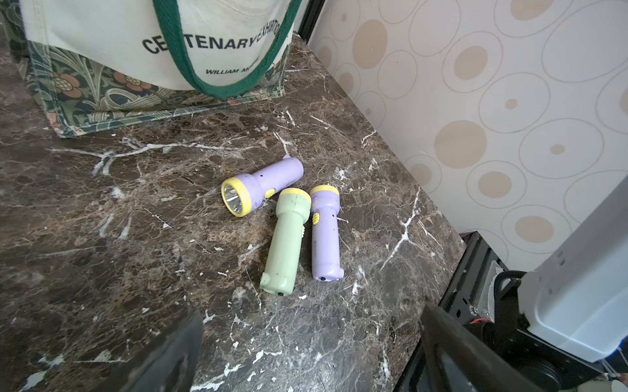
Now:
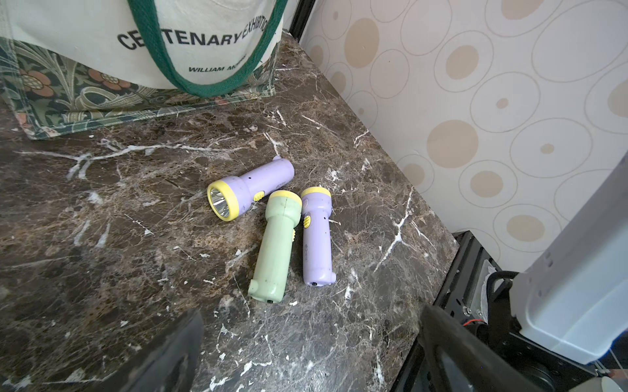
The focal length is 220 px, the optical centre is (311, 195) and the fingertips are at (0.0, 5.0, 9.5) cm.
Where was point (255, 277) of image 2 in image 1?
[267, 271]
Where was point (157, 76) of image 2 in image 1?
[177, 78]
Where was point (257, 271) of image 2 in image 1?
[268, 265]
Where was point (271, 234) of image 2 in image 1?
[282, 230]
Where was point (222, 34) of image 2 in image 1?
[239, 38]
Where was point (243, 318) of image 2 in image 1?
[254, 309]
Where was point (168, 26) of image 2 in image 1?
[189, 32]
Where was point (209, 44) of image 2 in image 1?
[226, 48]
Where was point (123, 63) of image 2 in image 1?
[146, 66]
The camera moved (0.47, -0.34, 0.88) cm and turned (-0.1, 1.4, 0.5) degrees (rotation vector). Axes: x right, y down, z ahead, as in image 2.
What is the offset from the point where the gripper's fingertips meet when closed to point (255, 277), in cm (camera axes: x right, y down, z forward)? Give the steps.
Same point in image 1: (267, 271)
Lens distortion: small
With the camera's turn undone = (267, 271) rotated by (0.1, -1.4, -0.5) degrees = (262, 271)
Parallax in x = 262 - 255 = 7 px, too small to triangulate
Estimated depth ≈ 23.0 cm
Right of the camera ≈ -5.8 cm
Down from the camera ≈ 8.0 cm
From the fingertips = (right, down, depth) - fingertips = (-5.8, 8.0, 23.0) - (0.0, 5.0, 9.5) = (-5.8, 3.0, 13.5) cm
Would the fingertips close on that exact spot? no
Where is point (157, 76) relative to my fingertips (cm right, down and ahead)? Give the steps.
Same point in image 1: (177, 78)
Lens distortion: small
With the camera's turn undone = (177, 78) rotated by (0.1, -1.4, -0.5) degrees = (168, 77)
Parallax in x = 168 - 157 = 11 px
Pixels from centre = 168 - 311 = -143 px
Depth = (focal length * move right - pixels from centre * move ahead) / parallax = (220 * 0.47 - (-143) * 0.88) / 11 = (103.4 - (-125.84)) / 11 = 229.24 / 11 = 20.8 cm
Right of the camera ≈ -14.5 cm
Down from the camera ≈ -10.6 cm
From the fingertips = (right, down, depth) - fingertips = (-14.5, -10.6, 20.8) - (0.0, 5.0, 9.5) = (-14.5, -15.6, 11.3) cm
Would the fingertips close on that exact spot? no
